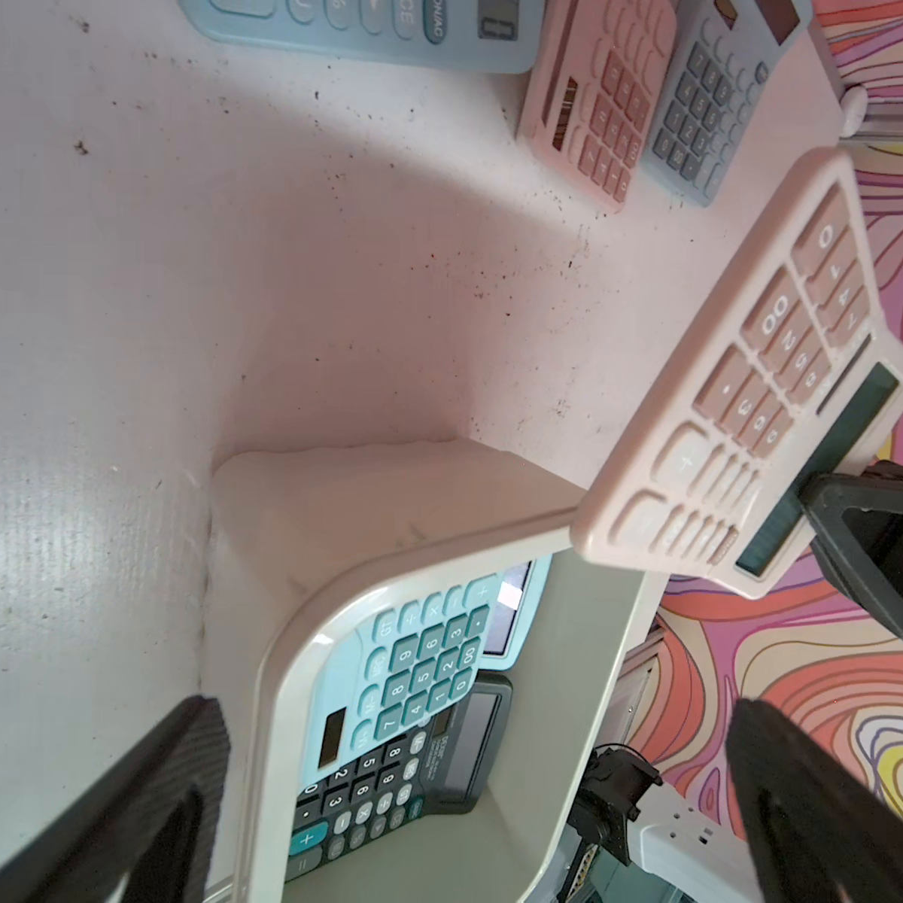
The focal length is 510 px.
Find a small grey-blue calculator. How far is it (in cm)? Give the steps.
Pixel: (483, 35)
Edges: (208, 36), (539, 36)
Apparent size = 539 - 208 = 331 px
Real size ≈ 13.7 cm
Depth = focal length * real size / apparent size = 510 * 13.7 / 331 = 21.1 cm
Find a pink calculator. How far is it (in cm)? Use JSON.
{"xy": [599, 73], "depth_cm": 28.8}
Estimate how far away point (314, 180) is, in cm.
22.8
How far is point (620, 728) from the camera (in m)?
0.845
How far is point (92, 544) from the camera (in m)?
0.220
